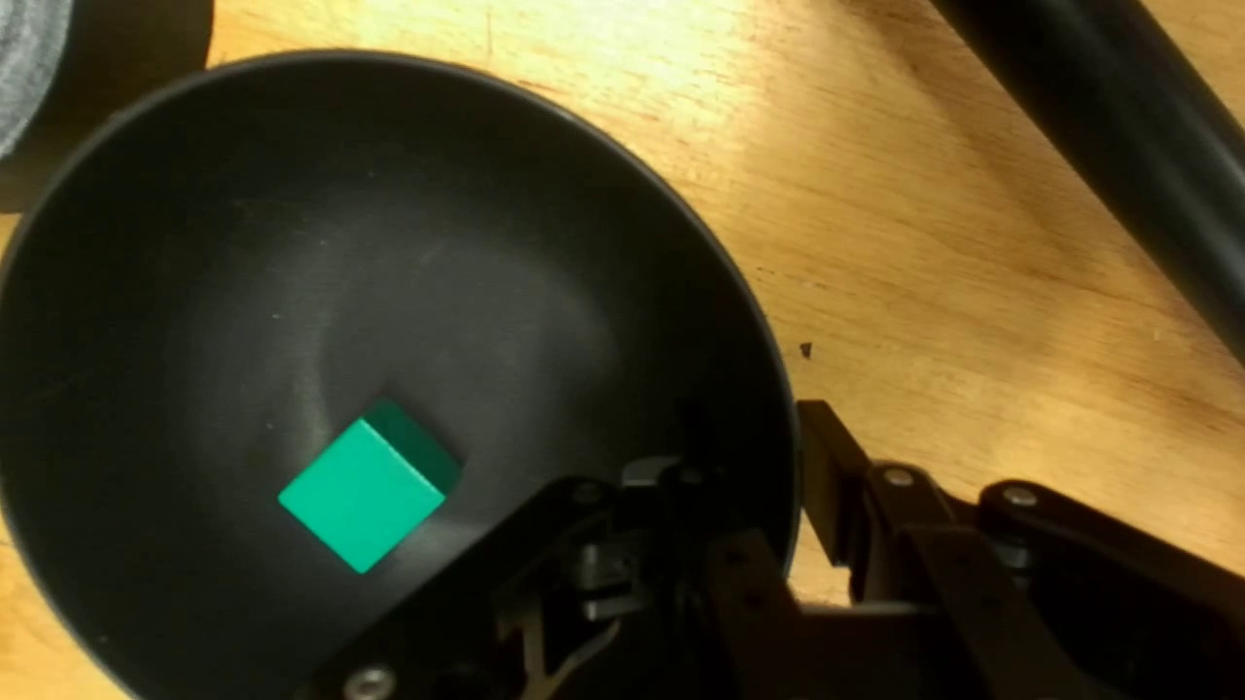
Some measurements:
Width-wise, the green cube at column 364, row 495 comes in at 3.8 centimetres.
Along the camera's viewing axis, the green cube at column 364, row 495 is 18.5 centimetres out.
